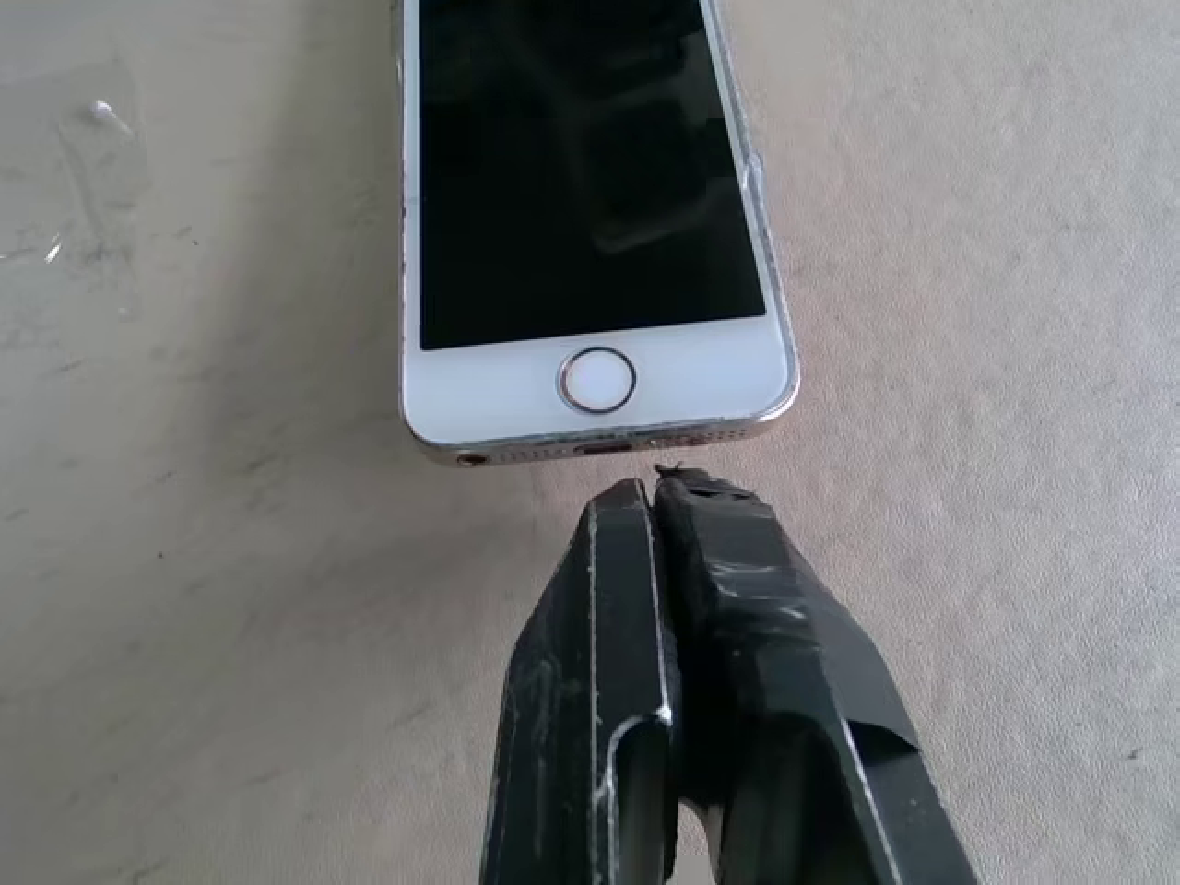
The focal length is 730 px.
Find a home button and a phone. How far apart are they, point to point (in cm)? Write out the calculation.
Home button: pixel (596, 378), depth: about 10.6 cm
Phone: pixel (592, 294), depth: about 11.0 cm
Difference in the image plane: about 1.3 cm
Depth difference = 11.0 - 10.6 = 0.4 cm
Distance = sqrt(difference in the image plane^2 + depth difference^2) = sqrt(1.3^2 + 0.4^2) = 1.4 cm
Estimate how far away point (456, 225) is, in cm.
11.5
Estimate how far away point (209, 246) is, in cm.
13.7
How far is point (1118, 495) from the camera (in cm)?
12.0
